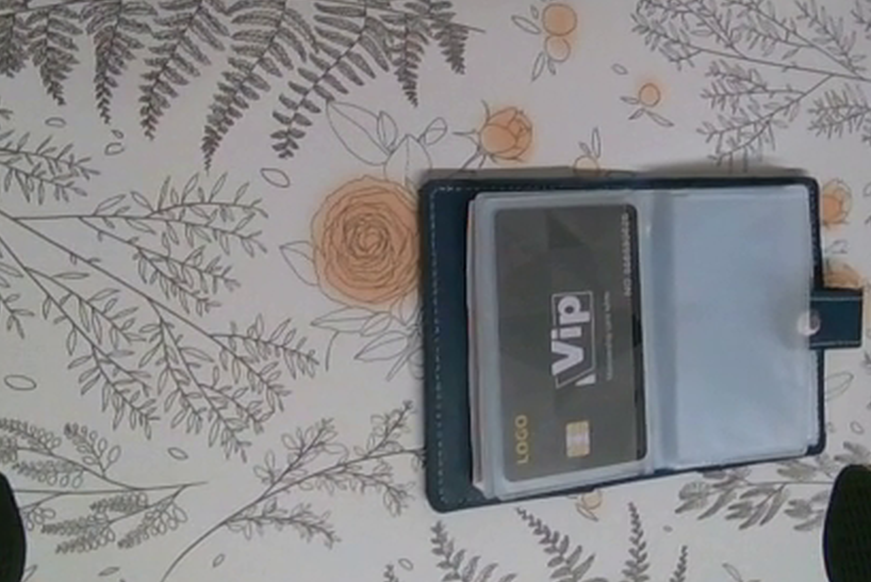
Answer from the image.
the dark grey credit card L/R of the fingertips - right
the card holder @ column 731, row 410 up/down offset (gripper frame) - down: 11 cm
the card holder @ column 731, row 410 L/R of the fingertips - right
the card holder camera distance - 28 cm
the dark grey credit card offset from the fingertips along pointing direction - 15 cm
